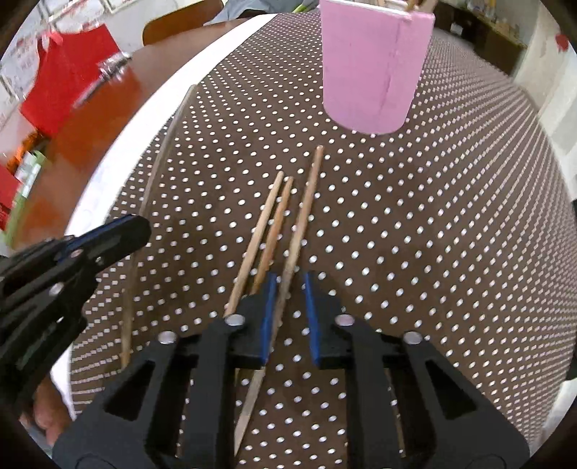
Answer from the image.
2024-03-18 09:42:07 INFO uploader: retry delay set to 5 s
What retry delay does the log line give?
The retry delay is 5 s.
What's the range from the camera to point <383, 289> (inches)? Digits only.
4.9
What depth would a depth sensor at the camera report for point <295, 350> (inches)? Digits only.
4.5
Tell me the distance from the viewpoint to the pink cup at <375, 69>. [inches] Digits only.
4.2
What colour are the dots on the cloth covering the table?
The dots are white.
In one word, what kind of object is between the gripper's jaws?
Stick
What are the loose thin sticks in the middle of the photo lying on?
The polka-dot cloth
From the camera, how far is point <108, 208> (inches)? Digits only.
6.8
